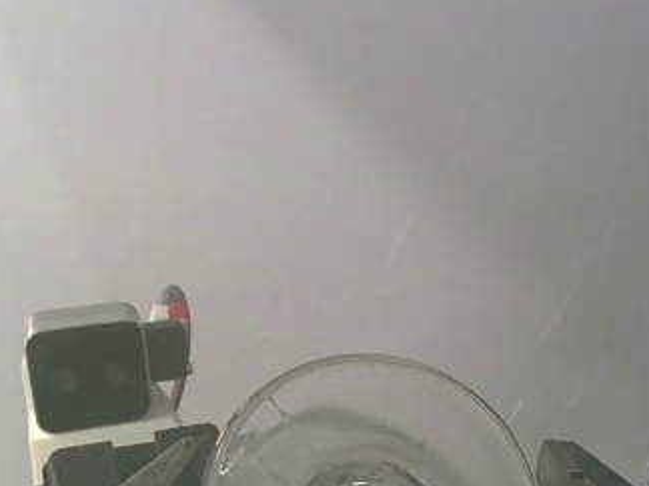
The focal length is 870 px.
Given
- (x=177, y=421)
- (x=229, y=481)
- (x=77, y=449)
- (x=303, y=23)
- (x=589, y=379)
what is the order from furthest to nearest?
(x=589, y=379) > (x=303, y=23) > (x=177, y=421) > (x=77, y=449) > (x=229, y=481)

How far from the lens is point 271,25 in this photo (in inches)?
33.50

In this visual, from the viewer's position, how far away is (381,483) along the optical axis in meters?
0.132

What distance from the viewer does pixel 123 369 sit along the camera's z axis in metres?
0.326

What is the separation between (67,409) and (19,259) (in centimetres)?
55.6

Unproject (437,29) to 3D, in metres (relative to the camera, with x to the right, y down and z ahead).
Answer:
(0.112, -0.207, 0.867)

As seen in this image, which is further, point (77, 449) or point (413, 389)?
point (77, 449)

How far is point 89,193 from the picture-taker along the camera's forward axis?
0.846 m

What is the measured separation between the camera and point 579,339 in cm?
90.8

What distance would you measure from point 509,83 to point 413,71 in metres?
0.099

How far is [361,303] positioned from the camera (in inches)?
34.64

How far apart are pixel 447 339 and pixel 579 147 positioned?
9.44 inches

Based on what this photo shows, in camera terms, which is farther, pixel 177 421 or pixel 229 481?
pixel 177 421

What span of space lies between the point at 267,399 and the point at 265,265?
2.399ft

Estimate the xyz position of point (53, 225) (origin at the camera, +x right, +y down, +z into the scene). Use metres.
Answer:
(-0.253, -0.015, 0.845)

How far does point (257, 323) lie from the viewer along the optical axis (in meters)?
0.871

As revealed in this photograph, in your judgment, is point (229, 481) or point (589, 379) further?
point (589, 379)

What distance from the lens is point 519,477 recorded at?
13.7 centimetres

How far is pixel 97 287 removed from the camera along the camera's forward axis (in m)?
0.852

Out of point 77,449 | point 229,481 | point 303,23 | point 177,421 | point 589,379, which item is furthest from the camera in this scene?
point 589,379

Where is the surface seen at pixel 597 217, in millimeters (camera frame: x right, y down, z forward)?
(287, -27, 899)

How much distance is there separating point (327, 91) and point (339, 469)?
29.54 inches
